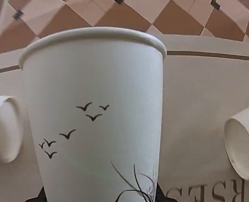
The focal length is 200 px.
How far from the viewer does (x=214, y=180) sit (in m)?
0.156

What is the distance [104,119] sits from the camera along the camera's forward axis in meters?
0.066

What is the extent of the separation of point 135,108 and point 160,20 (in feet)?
0.527

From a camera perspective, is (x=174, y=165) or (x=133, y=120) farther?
(x=174, y=165)

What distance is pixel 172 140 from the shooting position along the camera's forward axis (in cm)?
16.5

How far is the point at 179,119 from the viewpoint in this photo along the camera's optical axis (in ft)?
0.557

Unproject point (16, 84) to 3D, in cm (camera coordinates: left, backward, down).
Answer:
(10.8, -17.4, -2.0)

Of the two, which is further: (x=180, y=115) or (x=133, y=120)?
(x=180, y=115)

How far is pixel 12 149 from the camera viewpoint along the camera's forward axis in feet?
0.457

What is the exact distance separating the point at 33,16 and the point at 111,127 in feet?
0.656

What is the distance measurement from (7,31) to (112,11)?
4.96 inches

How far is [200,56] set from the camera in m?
0.188

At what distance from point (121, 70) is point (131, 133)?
0.077ft

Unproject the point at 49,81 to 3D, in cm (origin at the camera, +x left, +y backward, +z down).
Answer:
(2.6, -6.5, -0.7)

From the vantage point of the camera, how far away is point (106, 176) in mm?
67

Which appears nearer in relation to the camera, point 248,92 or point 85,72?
point 85,72

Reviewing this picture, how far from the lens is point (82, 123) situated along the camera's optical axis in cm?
6.5
